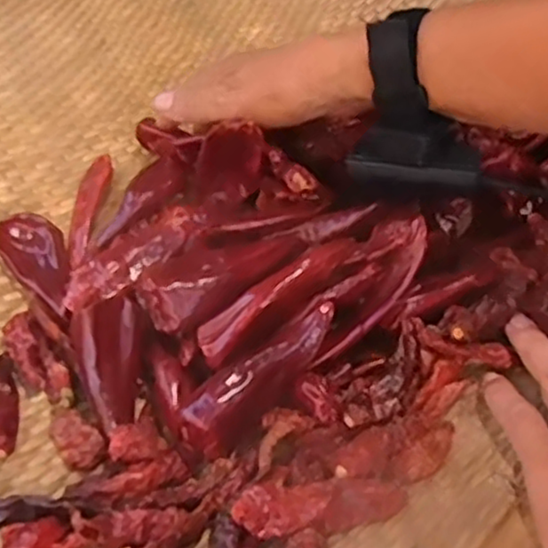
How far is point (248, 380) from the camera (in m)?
0.31
